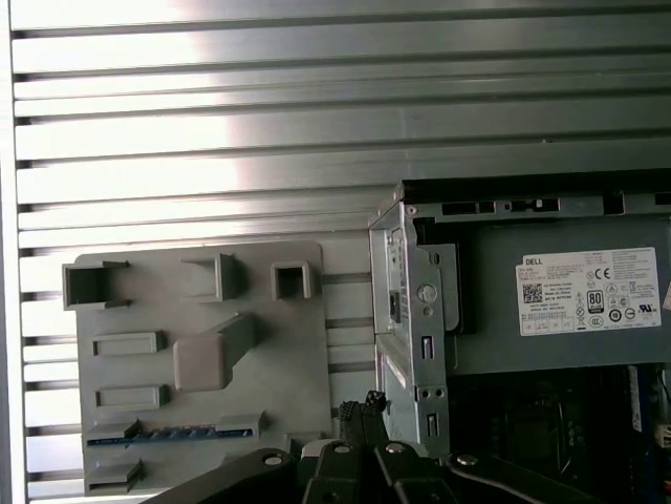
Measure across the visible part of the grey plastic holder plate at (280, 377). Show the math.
Real size ≈ 21.6 cm
Edge pixels: (80, 375), (326, 358)
Size in pixels = √((326 - 80)² + (375 - 358)²) = 247 px
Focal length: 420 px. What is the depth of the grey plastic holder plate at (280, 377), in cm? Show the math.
Depth = focal length × real size / size in pixels = 420 × 21.6 / 247 = 36.7 cm
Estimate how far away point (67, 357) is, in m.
0.369
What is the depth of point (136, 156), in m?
0.376
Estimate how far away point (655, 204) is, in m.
0.213
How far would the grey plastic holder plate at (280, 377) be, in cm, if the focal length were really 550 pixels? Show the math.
Depth = focal length × real size / size in pixels = 550 × 21.6 / 247 = 48.1 cm
